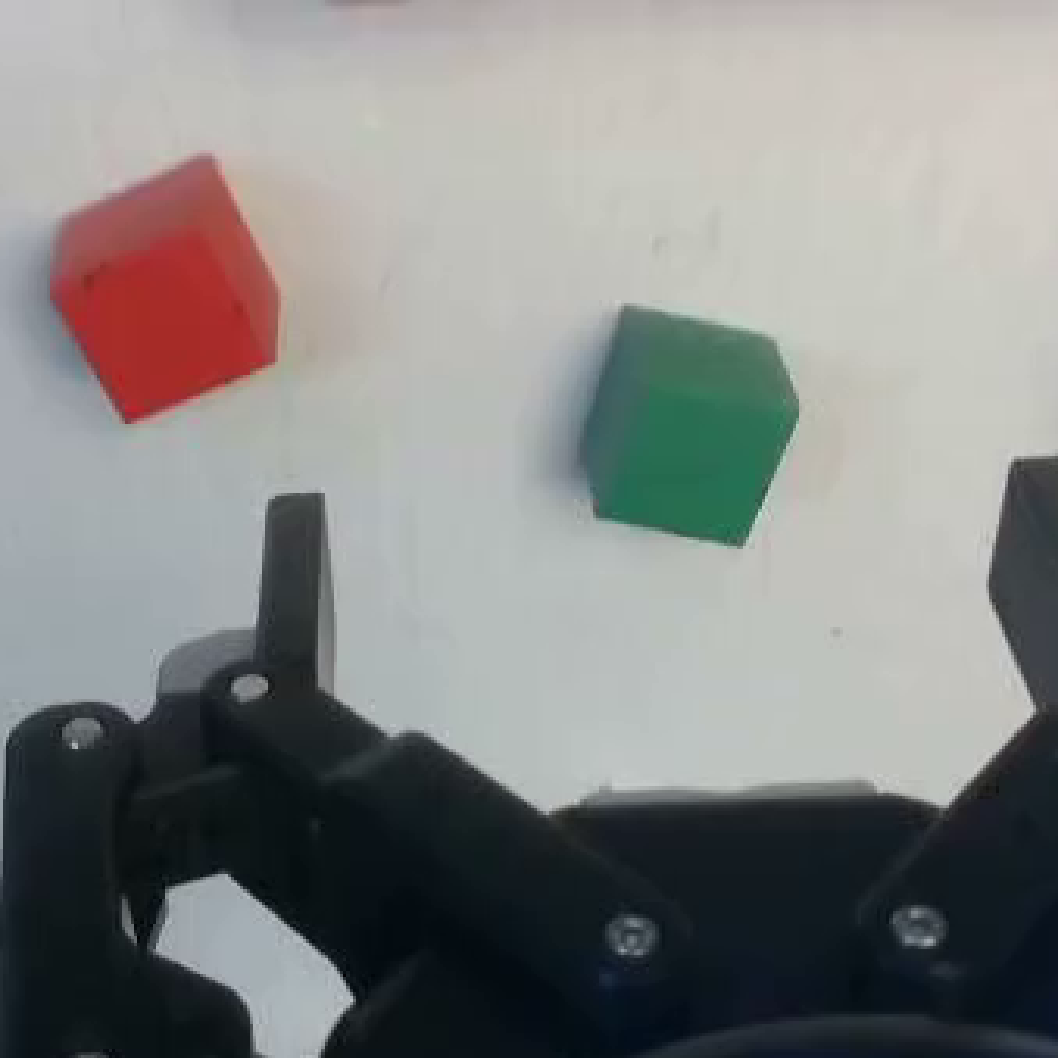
[request] Turned a quarter turn clockwise, would the red block near column 166, row 294 sit above the green block near column 694, row 419 in the picture?
[reply] Yes.
[request] Which way does the green block near column 694, row 419 slide in the picture if it's pulled toward the red block near column 166, row 294, right or left?
[reply] Left.
